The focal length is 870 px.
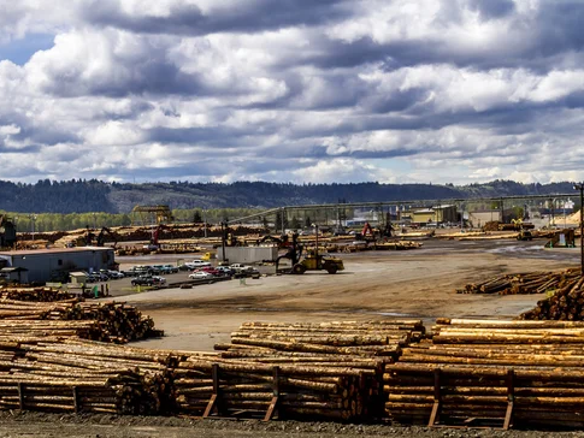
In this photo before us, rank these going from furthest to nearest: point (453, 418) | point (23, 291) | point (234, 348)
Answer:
point (23, 291)
point (234, 348)
point (453, 418)

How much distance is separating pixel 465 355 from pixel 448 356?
50 centimetres

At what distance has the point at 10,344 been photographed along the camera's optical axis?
105 ft

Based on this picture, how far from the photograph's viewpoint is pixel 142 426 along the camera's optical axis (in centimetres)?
2594

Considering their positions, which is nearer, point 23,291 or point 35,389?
point 35,389

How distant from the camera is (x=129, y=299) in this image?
70.7m

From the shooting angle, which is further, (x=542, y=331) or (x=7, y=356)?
(x=7, y=356)

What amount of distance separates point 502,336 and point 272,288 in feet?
162

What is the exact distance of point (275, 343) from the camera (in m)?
28.2

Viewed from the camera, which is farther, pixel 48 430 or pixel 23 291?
pixel 23 291

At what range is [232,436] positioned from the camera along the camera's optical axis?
79.5 feet

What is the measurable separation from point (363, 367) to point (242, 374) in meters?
3.74

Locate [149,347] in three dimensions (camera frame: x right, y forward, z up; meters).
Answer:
(-6.67, 40.83, -6.02)

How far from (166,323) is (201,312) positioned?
615cm

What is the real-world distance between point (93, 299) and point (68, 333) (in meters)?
36.8

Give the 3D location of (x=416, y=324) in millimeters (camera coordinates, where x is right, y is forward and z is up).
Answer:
(4145, 29102, -3522)

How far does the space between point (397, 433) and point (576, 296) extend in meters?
20.5

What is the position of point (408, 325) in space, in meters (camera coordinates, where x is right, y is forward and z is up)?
(3.89, 29.01, -3.55)

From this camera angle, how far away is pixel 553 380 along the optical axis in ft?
76.8

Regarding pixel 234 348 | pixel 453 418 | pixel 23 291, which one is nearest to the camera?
pixel 453 418

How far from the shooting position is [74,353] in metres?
30.3

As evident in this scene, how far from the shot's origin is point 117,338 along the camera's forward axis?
40.5 meters

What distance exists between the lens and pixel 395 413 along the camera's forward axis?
24.9 m
